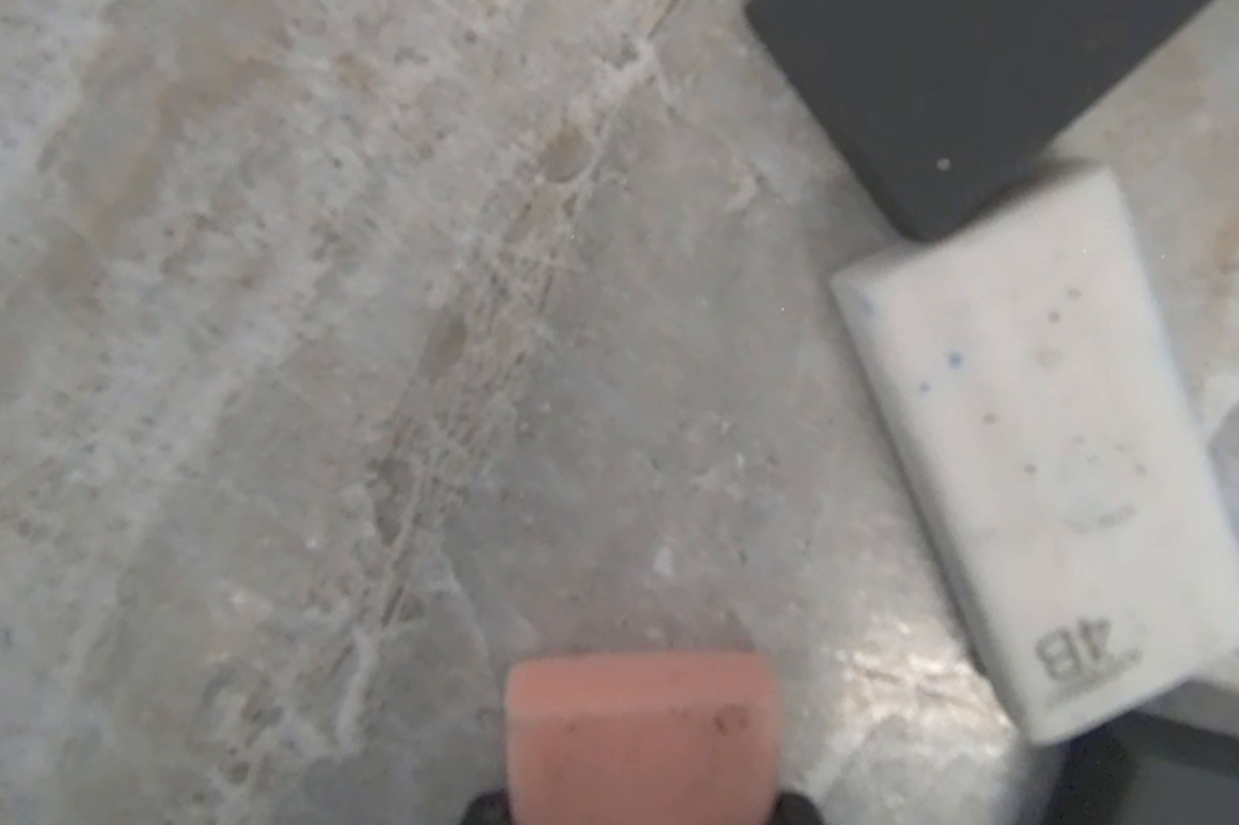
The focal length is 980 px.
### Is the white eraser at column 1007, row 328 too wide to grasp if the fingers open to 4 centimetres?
no

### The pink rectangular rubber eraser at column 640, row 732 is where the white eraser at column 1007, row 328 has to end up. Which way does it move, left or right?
left

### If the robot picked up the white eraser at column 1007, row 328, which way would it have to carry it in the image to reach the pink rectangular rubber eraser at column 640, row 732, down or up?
down

